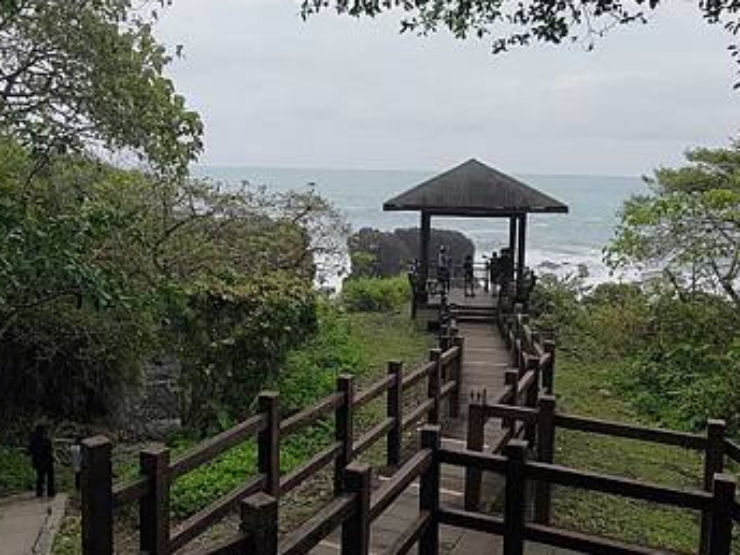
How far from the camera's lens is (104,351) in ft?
32.0

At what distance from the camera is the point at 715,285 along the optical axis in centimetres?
1130

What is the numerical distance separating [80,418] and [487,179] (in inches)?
354

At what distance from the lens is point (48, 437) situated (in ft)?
24.5

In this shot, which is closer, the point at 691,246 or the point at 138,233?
the point at 138,233

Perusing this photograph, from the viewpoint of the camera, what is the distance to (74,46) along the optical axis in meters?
7.75

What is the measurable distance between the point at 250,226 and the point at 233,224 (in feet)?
1.38

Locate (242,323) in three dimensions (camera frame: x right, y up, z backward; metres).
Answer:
(-1.54, -0.55, -8.14)

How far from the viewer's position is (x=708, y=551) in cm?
329

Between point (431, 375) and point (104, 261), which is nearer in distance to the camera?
point (431, 375)

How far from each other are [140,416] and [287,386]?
9.08 feet

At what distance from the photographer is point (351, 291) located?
62.3ft

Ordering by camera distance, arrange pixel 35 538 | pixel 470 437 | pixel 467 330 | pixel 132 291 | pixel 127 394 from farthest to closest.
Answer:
pixel 467 330 → pixel 127 394 → pixel 132 291 → pixel 35 538 → pixel 470 437

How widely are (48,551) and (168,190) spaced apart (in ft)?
19.8

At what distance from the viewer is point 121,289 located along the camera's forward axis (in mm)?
7700

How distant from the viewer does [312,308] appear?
9669 mm

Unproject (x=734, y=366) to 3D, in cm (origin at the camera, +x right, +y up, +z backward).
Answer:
(466, -114, -864)

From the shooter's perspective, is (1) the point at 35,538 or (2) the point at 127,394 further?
(2) the point at 127,394

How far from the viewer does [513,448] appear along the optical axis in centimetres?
364

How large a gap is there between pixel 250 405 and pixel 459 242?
24.3 metres

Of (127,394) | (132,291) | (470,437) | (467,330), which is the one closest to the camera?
(470,437)

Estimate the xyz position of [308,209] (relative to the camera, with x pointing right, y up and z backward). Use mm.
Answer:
(-1255, 1397, -13813)

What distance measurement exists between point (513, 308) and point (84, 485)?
36.6 ft
